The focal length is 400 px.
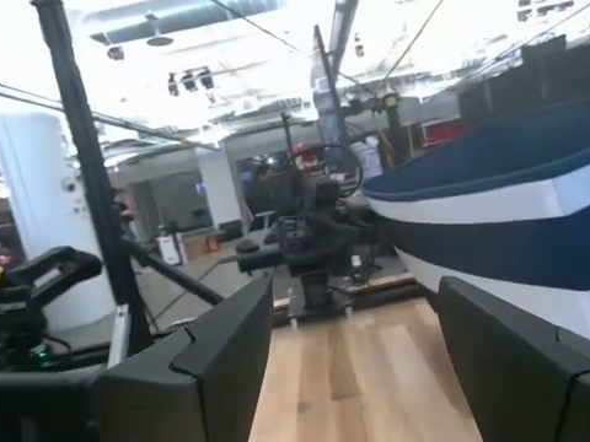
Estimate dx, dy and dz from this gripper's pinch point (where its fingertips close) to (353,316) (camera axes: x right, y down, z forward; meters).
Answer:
(0.097, 0.165, 0.656)

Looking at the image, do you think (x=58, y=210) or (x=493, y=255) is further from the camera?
(x=58, y=210)

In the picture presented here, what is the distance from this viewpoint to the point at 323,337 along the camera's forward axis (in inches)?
27.47

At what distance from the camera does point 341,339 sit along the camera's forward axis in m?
0.670

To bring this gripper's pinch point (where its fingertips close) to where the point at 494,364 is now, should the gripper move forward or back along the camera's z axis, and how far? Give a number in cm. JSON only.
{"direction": "back", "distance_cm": 3.4}

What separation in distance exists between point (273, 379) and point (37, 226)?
3.699 meters

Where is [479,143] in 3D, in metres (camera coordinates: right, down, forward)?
(0.312, -0.132, 0.651)

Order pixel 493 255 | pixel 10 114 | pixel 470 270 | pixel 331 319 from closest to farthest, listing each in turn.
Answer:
pixel 493 255 → pixel 470 270 → pixel 331 319 → pixel 10 114

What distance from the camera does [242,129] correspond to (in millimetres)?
5084

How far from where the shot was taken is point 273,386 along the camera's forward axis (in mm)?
569

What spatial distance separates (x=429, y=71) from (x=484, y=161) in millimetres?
4262

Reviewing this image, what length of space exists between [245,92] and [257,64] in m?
0.369

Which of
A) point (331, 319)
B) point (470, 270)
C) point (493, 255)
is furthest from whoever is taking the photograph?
point (331, 319)

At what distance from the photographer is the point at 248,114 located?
16.647 ft

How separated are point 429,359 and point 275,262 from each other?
32.31 inches

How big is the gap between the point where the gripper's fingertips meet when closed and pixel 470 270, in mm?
349

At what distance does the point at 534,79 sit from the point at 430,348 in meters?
2.664

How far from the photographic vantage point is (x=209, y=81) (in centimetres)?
486.6

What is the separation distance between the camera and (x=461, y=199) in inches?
13.78

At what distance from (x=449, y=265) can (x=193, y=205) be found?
4.824 meters

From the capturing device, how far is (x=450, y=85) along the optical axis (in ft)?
14.509

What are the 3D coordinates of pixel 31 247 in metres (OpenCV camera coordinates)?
(-2.259, 0.227, 3.524)

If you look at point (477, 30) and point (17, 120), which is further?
point (477, 30)

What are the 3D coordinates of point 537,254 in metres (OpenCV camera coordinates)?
(0.198, 0.027, 0.310)

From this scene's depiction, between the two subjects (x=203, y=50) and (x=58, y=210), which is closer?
(x=58, y=210)

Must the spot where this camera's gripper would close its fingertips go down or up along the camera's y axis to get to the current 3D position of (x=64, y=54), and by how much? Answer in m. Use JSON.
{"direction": "up", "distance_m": 0.320}

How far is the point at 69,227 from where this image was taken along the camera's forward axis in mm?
3663
